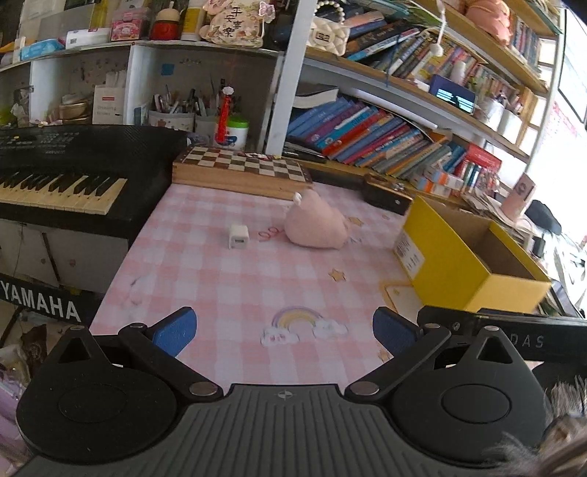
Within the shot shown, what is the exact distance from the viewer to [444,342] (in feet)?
0.254

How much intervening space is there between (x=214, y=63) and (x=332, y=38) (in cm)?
42.5

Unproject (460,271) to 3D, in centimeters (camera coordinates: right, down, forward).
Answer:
(23.8, 3.6, 31.2)

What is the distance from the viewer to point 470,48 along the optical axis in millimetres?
537

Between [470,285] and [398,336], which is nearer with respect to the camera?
[398,336]

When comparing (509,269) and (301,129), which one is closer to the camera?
(509,269)

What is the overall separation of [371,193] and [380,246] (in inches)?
7.90

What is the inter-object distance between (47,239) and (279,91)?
3.216 ft

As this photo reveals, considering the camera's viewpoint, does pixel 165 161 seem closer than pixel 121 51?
Yes

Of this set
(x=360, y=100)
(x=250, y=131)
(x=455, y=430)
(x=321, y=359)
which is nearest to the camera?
(x=455, y=430)

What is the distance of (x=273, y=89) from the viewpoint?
1.964 feet

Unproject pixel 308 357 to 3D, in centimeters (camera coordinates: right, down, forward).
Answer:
(2.6, 11.8, 27.1)

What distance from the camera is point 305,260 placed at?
41.0 cm

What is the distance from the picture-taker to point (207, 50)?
695 mm

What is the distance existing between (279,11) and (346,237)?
0.566 metres

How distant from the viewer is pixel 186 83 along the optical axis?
753mm

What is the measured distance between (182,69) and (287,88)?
44.9 centimetres

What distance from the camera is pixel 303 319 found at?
312 mm

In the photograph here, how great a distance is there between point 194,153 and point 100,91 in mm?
423

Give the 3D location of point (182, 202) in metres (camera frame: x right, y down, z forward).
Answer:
(-0.181, -0.075, 0.469)

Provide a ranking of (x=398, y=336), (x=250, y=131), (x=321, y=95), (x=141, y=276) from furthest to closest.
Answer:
(x=250, y=131)
(x=321, y=95)
(x=141, y=276)
(x=398, y=336)

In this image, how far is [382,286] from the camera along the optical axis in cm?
39.7

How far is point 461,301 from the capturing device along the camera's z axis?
301 millimetres
